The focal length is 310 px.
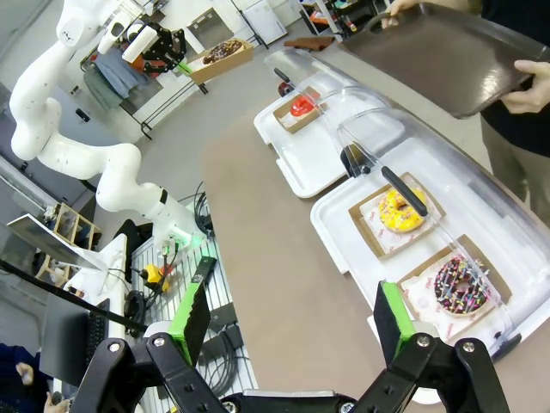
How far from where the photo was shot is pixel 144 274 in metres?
1.002

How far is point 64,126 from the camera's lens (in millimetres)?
3512

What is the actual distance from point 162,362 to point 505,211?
0.547 metres

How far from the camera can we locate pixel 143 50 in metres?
0.535

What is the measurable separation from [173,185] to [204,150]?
2063mm

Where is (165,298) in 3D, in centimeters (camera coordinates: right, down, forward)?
(-37.8, 29.0, 99.9)

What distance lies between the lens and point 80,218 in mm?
3079

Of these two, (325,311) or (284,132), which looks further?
(284,132)

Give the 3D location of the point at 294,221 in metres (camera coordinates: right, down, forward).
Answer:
(0.043, 0.018, 0.700)

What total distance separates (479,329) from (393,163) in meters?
0.376

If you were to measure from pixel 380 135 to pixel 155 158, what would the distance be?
3.501 meters

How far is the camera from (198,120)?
363.1 centimetres

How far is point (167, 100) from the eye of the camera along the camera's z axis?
4.297 meters

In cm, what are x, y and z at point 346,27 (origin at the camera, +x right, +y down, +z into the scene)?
(81.0, -210.5, 304.1)

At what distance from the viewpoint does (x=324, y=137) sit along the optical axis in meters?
0.793

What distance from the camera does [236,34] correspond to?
4.089 m

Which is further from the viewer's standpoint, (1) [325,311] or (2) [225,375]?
(2) [225,375]

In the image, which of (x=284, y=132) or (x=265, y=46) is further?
(x=265, y=46)

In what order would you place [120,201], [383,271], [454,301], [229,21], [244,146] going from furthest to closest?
[229,21] → [244,146] → [120,201] → [383,271] → [454,301]

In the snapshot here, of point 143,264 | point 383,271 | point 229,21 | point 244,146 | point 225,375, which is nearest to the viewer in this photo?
point 383,271

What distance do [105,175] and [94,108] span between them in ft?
12.384

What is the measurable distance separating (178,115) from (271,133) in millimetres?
3703

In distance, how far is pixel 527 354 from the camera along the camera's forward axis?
1.022 feet
